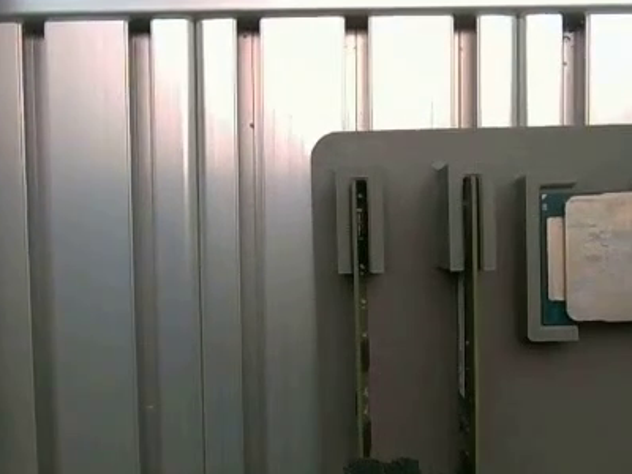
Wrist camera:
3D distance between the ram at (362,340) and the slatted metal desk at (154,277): 8.1 cm
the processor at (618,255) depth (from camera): 20.5 cm
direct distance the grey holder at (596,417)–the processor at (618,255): 6.1 cm
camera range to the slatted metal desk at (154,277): 23.3 cm
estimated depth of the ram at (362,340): 21.3 cm
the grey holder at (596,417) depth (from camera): 21.8 cm
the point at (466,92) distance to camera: 23.0 cm
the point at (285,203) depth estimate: 23.0 cm
